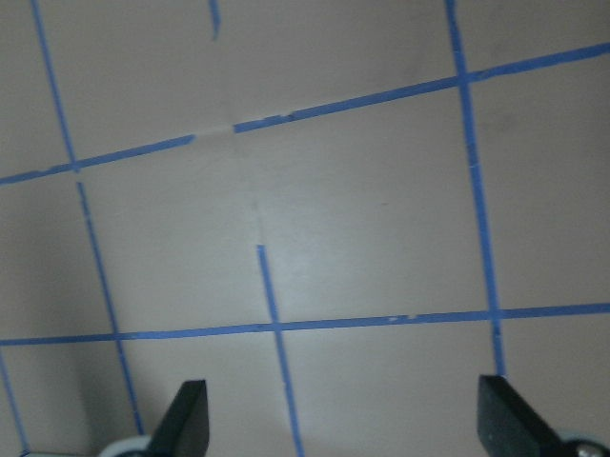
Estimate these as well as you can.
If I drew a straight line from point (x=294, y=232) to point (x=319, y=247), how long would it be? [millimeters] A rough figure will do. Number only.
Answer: 34
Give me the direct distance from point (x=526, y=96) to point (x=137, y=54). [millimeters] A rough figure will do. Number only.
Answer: 431
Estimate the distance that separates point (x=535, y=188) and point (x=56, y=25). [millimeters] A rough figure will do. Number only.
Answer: 589
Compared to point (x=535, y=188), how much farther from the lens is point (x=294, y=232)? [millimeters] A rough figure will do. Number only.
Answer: 80
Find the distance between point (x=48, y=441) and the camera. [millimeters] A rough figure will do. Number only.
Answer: 687
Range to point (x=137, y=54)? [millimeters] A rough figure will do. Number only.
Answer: 523
